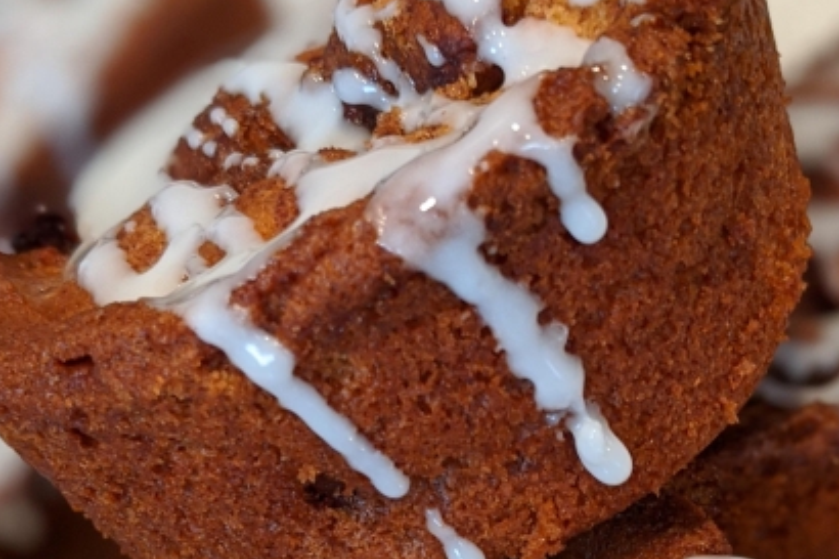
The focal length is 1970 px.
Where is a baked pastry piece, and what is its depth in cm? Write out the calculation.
Location: (428, 265)
Endpoints: (91, 517), (766, 13)
Apparent span = √((766 - 91)² + (517 - 13)²) = 842 px
Real span ≈ 5.8 cm
Depth = focal length · real span / apparent span = 1970 · 5.8 / 842 = 13.6 cm
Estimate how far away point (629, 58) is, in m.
0.128
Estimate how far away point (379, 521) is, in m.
0.138
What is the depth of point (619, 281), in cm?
13.4
